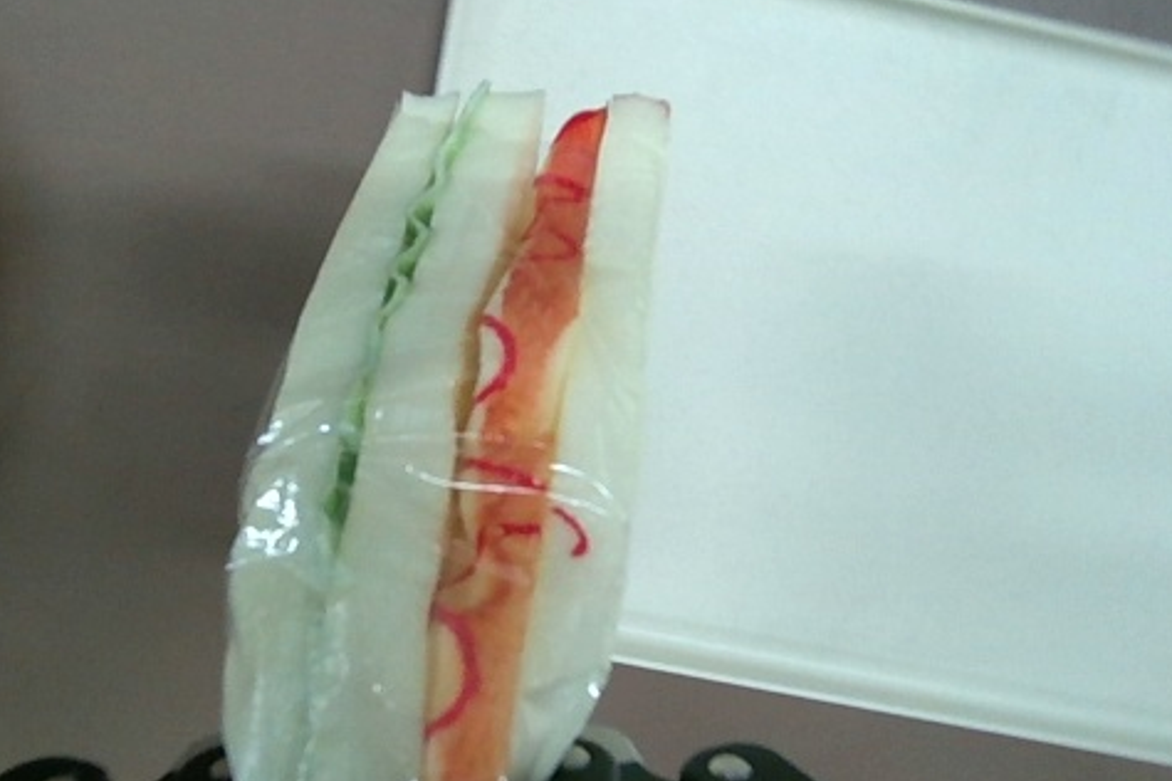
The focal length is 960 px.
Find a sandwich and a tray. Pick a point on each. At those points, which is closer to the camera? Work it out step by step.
Sandwich: pixel (448, 507), depth ≈ 10.9 cm
Tray: pixel (930, 310), depth ≈ 35.2 cm
Compare the depths: 10.9 < 35.2
Closer to the camera: sandwich
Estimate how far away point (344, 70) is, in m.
0.34
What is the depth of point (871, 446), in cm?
36.7
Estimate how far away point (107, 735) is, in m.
0.41
